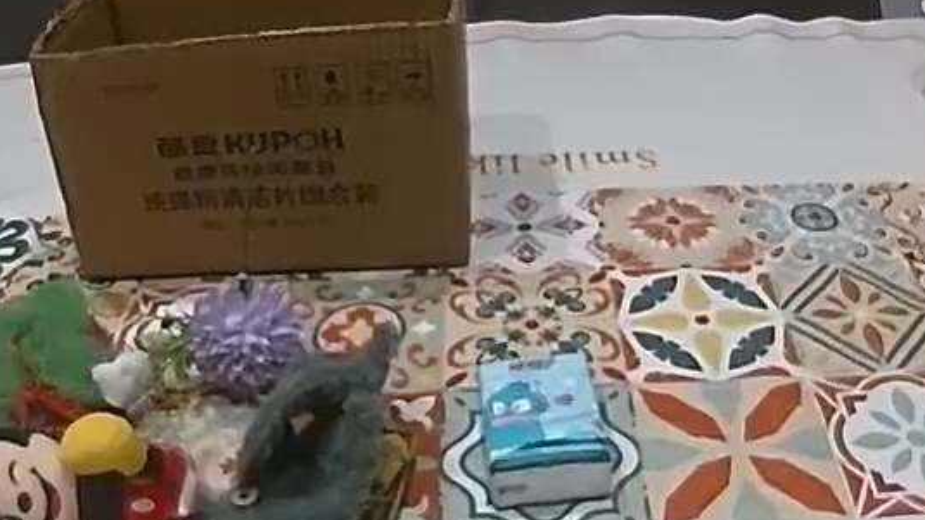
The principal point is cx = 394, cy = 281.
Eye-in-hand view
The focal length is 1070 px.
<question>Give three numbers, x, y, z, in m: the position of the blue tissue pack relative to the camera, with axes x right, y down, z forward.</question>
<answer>(0.053, 0.057, 0.454)</answer>
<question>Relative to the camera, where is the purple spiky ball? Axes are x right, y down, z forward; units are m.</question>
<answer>(-0.081, 0.015, 0.508)</answer>
